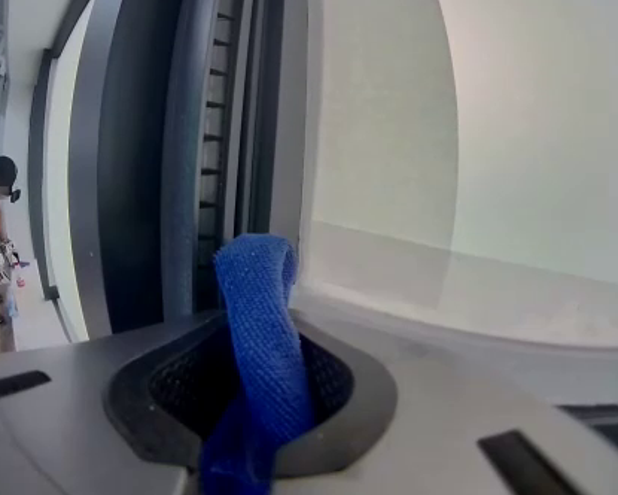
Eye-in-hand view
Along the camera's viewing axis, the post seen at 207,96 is 71 millimeters out.
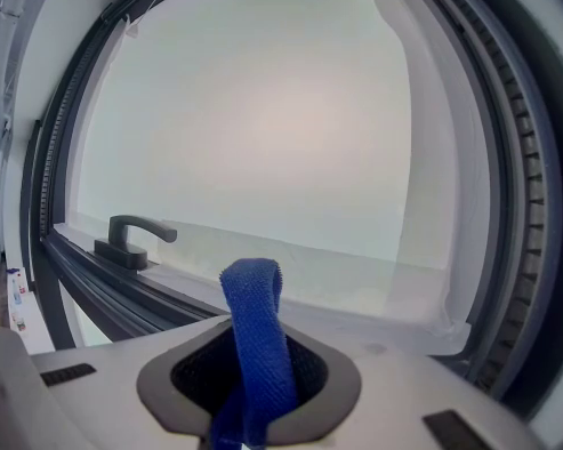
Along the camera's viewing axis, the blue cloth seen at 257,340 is 62 millimeters out.
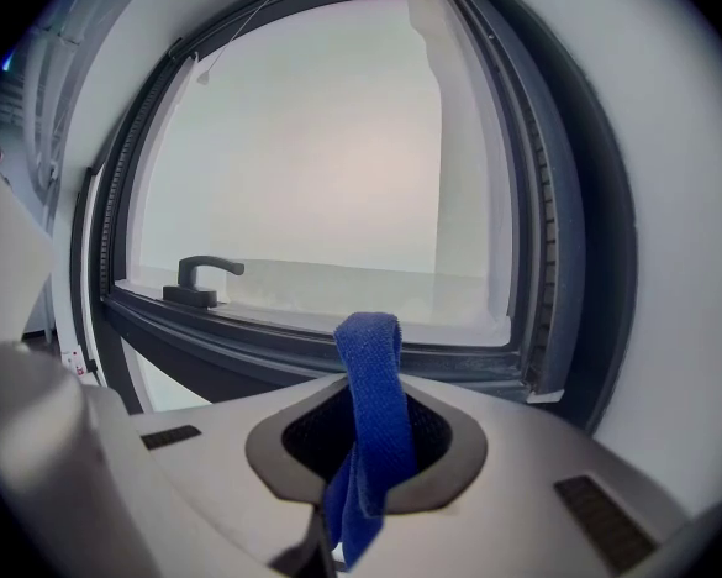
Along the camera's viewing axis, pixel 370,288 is 189 millimeters out.
